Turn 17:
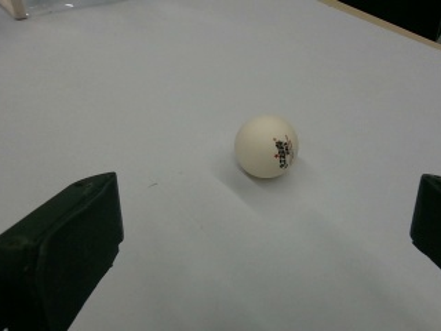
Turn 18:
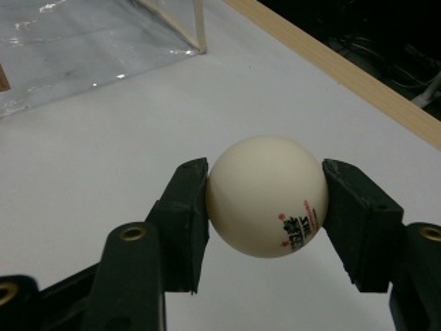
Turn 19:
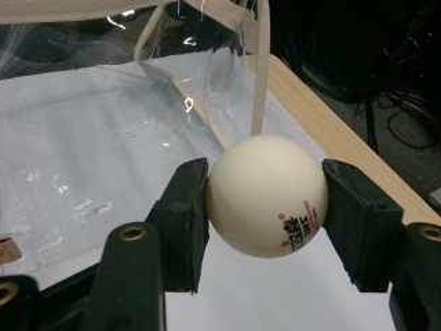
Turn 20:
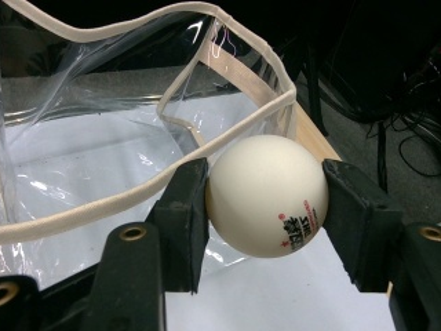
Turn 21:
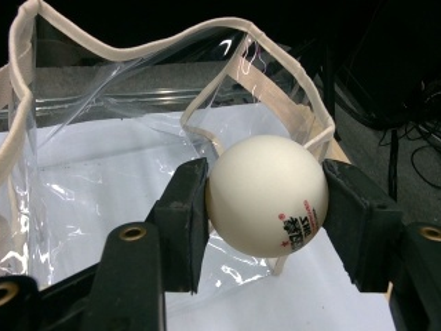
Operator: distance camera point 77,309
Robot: 0.065 m.
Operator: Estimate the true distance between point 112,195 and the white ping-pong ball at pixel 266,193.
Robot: 0.316 m.
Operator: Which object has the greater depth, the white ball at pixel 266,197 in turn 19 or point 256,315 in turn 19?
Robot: Point 256,315 in turn 19.
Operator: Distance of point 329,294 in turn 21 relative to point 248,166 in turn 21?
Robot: 0.318 m.
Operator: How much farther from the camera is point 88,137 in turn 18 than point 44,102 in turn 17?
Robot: 0.056 m.
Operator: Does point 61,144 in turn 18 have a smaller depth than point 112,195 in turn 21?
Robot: Yes.
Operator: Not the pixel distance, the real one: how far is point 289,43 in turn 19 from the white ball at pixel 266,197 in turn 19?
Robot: 1.466 m.
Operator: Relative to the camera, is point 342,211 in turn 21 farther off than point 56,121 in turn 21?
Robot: No.
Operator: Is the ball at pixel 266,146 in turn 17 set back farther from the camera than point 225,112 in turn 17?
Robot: No.
